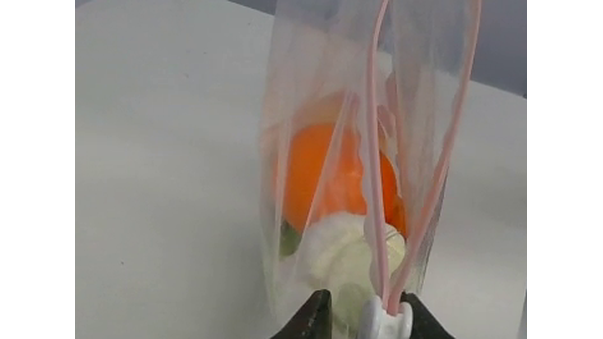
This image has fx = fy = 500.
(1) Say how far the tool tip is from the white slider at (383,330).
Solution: around 3.2cm
